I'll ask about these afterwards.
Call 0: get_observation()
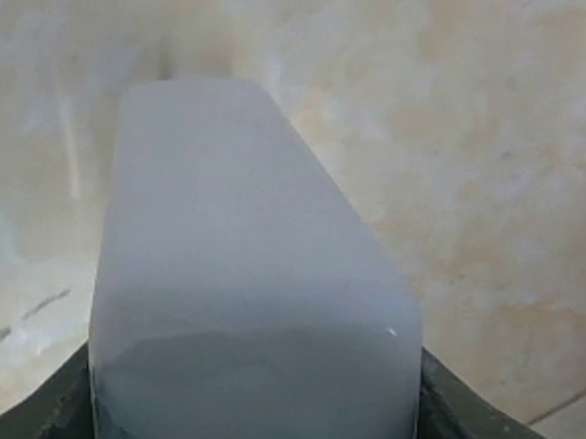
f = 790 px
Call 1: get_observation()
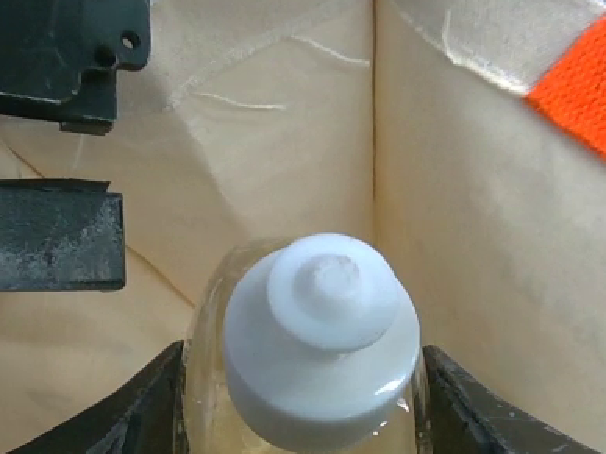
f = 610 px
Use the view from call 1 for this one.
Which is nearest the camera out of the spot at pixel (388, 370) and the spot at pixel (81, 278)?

the spot at pixel (388, 370)

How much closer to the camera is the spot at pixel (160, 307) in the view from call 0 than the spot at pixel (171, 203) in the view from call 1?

0.097 metres

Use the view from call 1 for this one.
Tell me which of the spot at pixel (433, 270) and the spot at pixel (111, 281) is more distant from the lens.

the spot at pixel (433, 270)

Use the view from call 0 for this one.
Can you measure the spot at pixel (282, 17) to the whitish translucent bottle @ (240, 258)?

0.200 metres

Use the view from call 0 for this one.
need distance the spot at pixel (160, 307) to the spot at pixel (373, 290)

0.031 metres

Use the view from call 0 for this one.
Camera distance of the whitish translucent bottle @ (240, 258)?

0.116 metres

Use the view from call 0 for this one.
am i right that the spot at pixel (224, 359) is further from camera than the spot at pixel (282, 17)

no

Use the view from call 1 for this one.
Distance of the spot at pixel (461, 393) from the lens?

0.107 metres

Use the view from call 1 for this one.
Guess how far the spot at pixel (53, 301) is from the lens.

0.180 metres

